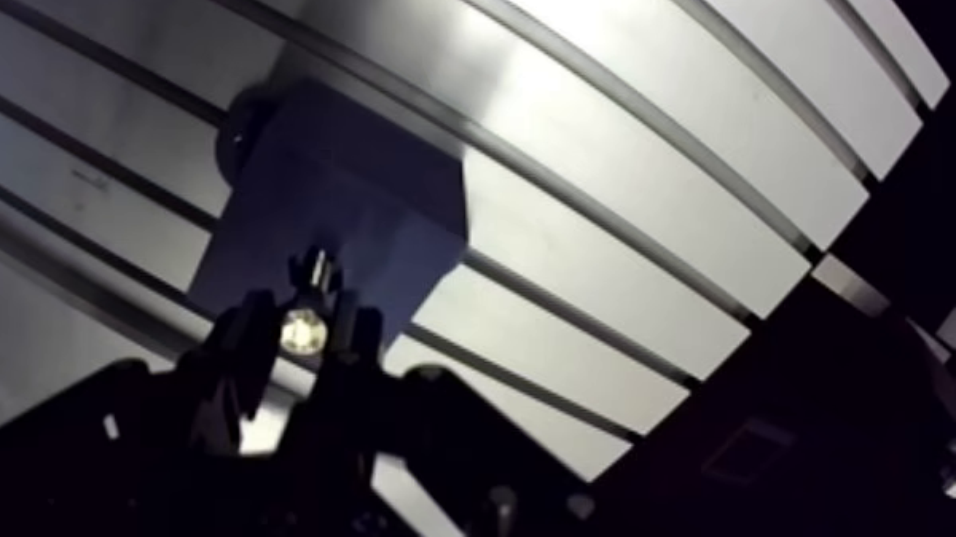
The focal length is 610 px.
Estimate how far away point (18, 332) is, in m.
0.304
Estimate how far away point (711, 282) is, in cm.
29.1
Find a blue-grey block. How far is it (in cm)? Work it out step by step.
Position in the image: (348, 188)
Endpoints: (235, 179), (432, 289)
Span in the image = √((432 - 235)² + (289 - 179)²) = 226 px
Actual span ≈ 7.5 cm
Distance from the camera = focal length × actual span / span in the image = 610 × 7.5 / 226 = 20.2 cm
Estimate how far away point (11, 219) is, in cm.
28.2
